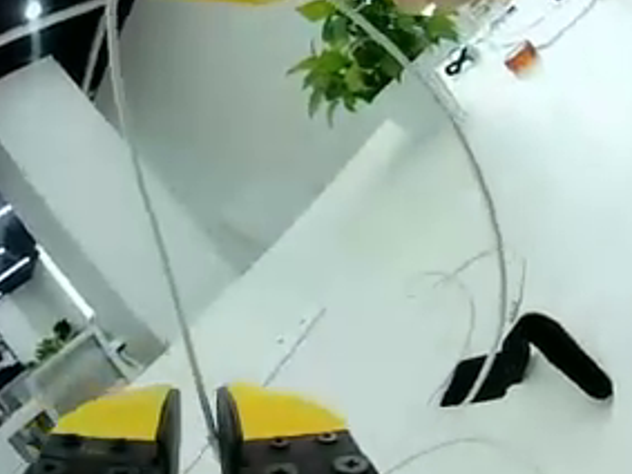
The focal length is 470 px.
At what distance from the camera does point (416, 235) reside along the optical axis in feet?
1.731

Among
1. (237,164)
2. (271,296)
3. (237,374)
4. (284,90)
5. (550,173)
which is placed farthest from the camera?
(237,164)

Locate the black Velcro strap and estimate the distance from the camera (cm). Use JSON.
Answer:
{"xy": [523, 361], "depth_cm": 23.2}

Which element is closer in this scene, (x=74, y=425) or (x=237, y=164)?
(x=74, y=425)

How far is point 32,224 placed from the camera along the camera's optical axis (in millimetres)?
2619

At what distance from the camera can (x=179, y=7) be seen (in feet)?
8.943

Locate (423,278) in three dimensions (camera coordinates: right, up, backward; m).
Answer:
(0.100, -0.039, -0.428)

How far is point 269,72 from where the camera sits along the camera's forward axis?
8.902 feet

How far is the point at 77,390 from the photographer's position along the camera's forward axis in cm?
182.2

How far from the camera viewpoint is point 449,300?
35.7 cm

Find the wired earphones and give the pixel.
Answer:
(157, 235)

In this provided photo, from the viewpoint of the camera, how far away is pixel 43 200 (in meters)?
2.359

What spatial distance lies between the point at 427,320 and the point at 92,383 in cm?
194.0

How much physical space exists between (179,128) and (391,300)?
3.228 meters

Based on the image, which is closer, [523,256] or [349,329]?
[523,256]

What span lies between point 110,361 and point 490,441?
2.070m

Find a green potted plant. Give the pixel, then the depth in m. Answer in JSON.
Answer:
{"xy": [358, 54], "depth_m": 0.845}

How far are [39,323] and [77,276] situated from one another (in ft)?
6.811

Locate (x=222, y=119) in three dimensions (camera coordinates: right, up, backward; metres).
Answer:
(-0.630, 0.798, -3.106)

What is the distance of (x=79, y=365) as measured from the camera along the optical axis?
1.868 m
